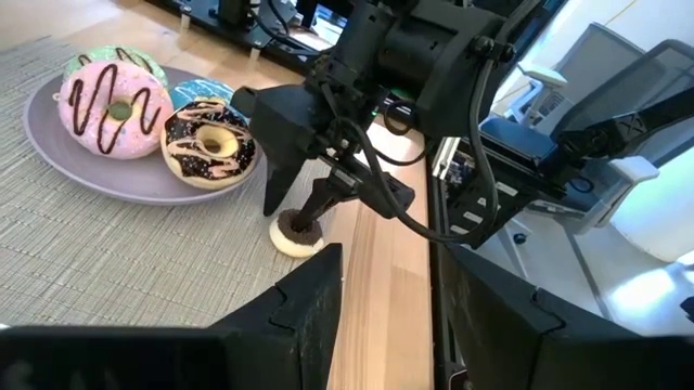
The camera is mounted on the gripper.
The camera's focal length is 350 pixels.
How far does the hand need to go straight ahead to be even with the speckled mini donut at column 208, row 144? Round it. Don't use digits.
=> Twenty-two centimetres
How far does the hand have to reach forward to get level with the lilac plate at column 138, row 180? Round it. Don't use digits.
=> Nineteen centimetres
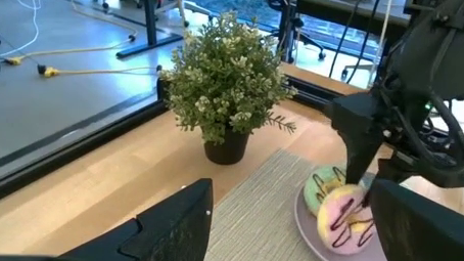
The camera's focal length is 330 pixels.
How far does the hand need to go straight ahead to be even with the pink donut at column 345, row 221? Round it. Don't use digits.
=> Twenty-five centimetres
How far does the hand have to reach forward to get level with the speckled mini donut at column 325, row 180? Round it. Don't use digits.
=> Thirty-one centimetres
